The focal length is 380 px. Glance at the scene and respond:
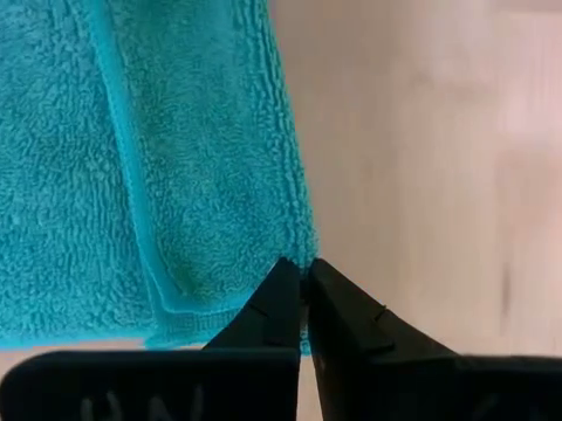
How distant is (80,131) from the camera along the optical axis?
130mm

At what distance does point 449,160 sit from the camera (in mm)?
162

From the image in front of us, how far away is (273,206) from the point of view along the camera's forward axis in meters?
0.135

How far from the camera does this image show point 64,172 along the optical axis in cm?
13.0

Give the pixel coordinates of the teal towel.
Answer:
[290,248]

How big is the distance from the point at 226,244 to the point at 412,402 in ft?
0.314

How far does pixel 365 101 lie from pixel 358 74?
11mm

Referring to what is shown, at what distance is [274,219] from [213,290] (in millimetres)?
33

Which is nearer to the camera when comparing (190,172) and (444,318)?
(190,172)

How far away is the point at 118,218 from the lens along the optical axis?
0.133 m

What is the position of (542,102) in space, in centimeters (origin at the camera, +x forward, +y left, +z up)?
(17.1, -11.7, 4.8)

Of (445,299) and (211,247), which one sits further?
(445,299)

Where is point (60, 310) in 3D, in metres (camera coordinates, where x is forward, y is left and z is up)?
(0.128, 0.077, -0.035)

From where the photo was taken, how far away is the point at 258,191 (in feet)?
0.443

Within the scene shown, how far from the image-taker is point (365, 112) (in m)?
0.155

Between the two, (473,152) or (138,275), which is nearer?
(138,275)

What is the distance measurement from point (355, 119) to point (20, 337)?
0.482 ft

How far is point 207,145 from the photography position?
0.136 meters
